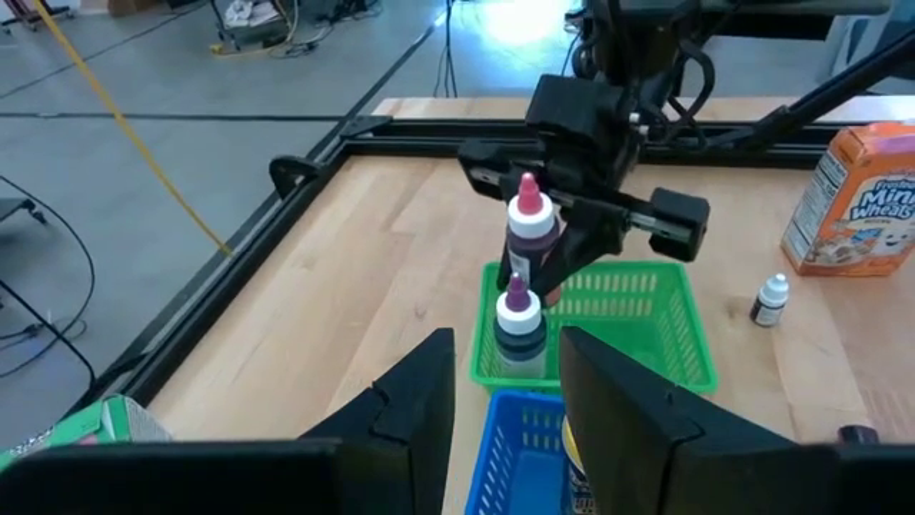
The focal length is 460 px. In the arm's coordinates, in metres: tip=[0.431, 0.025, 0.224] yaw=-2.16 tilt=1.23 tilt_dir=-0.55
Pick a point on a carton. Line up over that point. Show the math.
Carton: pixel (849, 235)
Where the gripper would land: below the picture
Offset right in the picture ≈ 0.278 m
Offset up in the picture ≈ 0.218 m
Picture right, in the arm's axes = (cos(yaw), sin(yaw)) = (cos(-2.16), sin(-2.16)) = (-0.556, -0.831)
Picture up, in the arm's axes = (-sin(yaw), cos(yaw)) = (0.831, -0.556)
Move = offset right · picture right + offset up · picture up = 0.278 · (-0.556, -0.831) + 0.218 · (0.831, -0.556) = (0.027, -0.352) m
Target = tip + move = (0.431, 0.025) + (0.027, -0.352) = (0.458, -0.327) m
Distance to move = √(0.027² + (-0.352)²) = 0.353 m
Already lined up (within 0.02 m)? 0.353 ≥ 0.02, so no
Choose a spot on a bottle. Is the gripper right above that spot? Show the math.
Bottle: pixel (519, 326)
Where the gripper would land: below the picture
Offset right in the picture ≈ 0.010 m
Offset up in the picture ≈ 0.118 m
Picture right, in the arm's axes = (cos(yaw), sin(yaw)) = (cos(-2.16), sin(-2.16)) = (-0.556, -0.831)
Picture up, in the arm's axes = (-sin(yaw), cos(yaw)) = (0.831, -0.556)
Move = offset right · picture right + offset up · picture up = 0.010 · (-0.556, -0.831) + 0.118 · (0.831, -0.556) = (0.092, -0.074) m
Target = tip + move = (0.431, 0.025) + (0.092, -0.074) = (0.523, -0.049) m
Distance to move = √(0.092² + (-0.074)²) = 0.118 m
Lined up (within 0.02 m)? 0.118 ≥ 0.02, so no
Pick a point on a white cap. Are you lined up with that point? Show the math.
White cap: pixel (774, 292)
Where the gripper would land: below the picture
Offset right in the picture ≈ 0.206 m
Offset up in the picture ≈ 0.180 m
Picture right, in the arm's axes = (cos(yaw), sin(yaw)) = (cos(-2.16), sin(-2.16)) = (-0.556, -0.831)
Picture up, in the arm's axes = (-sin(yaw), cos(yaw)) = (0.831, -0.556)
Move = offset right · picture right + offset up · picture up = 0.206 · (-0.556, -0.831) + 0.180 · (0.831, -0.556) = (0.035, -0.271) m
Target = tip + move = (0.431, 0.025) + (0.035, -0.271) = (0.466, -0.246) m
Distance to move = √(0.035² + (-0.271)²) = 0.273 m
Lined up (within 0.02 m)? 0.273 ≥ 0.02, so no
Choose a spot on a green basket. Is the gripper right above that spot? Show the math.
Green basket: pixel (626, 301)
Where the gripper would land: below the picture
Offset right in the picture ≈ 0.101 m
Offset up in the picture ≈ 0.194 m
Picture right, in the arm's axes = (cos(yaw), sin(yaw)) = (cos(-2.16), sin(-2.16)) = (-0.556, -0.831)
Picture up, in the arm's axes = (-sin(yaw), cos(yaw)) = (0.831, -0.556)
Move = offset right · picture right + offset up · picture up = 0.101 · (-0.556, -0.831) + 0.194 · (0.831, -0.556) = (0.105, -0.192) m
Target = tip + move = (0.431, 0.025) + (0.105, -0.192) = (0.536, -0.167) m
Distance to move = √(0.105² + (-0.192)²) = 0.219 m
Lined up (within 0.02 m)? 0.219 ≥ 0.02, so no
